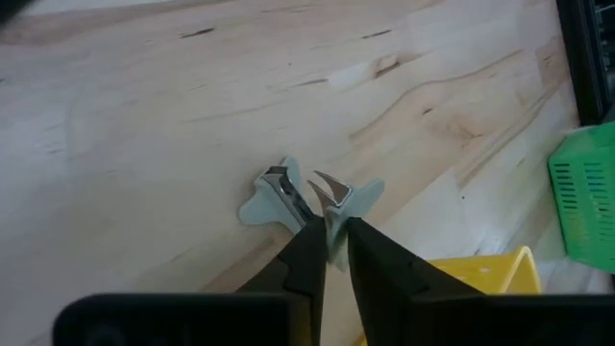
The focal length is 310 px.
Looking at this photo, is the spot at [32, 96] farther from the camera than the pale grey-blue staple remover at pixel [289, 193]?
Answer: no
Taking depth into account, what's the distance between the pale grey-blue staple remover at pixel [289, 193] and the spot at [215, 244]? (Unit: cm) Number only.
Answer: 3.6
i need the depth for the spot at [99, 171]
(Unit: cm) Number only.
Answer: 10.0
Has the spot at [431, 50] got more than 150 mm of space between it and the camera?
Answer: yes
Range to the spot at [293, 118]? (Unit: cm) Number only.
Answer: 14.5
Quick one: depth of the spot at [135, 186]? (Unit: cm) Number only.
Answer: 10.6
